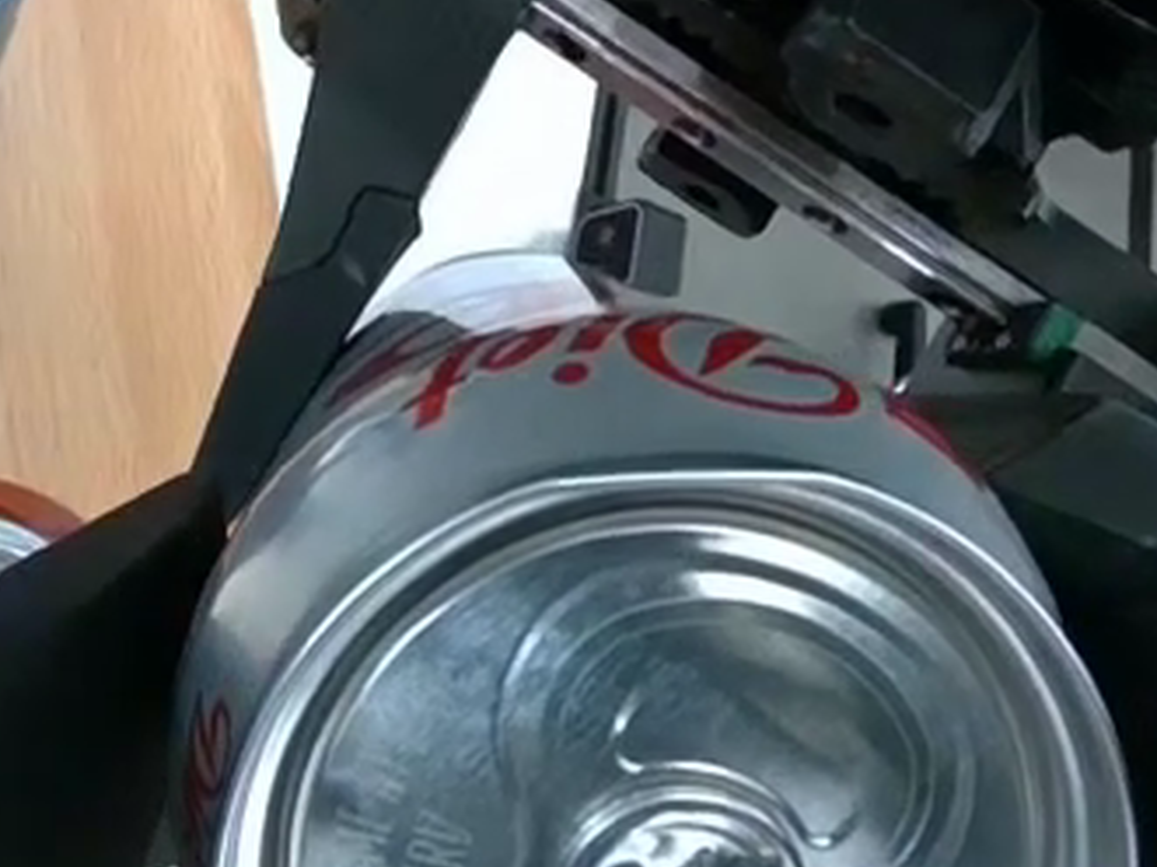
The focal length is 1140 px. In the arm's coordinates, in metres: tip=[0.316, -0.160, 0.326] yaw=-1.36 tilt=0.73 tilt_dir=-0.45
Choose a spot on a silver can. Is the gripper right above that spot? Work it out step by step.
Silver can: at (637, 679)
Going straight down, the gripper lands at: (562, 519)
Gap right in the image ≈ -0.018 m (as if seen from straight overhead; perspective puts the point's pixel right of the landing spot)
Gap up in the image ≈ -0.011 m
Image right, in the arm's axes = (cos(yaw), sin(yaw)) = (cos(-1.36), sin(-1.36)) = (0.209, -0.978)
Image up, in the arm's axes = (-sin(yaw), cos(yaw)) = (0.978, 0.209)
Move = gap right * image right + gap up * image up = -0.018 * (0.209, -0.978) + (-0.011) * (0.978, 0.209) = (-0.015, 0.015) m
Target = tip + move = (0.316, -0.160) + (-0.015, 0.015) = (0.301, -0.145) m
Distance to move = sqrt((-0.015)^2 + 0.015^2) = 0.021 m
Lined up (within 0.02 m)? 0.021 >= 0.02, so no
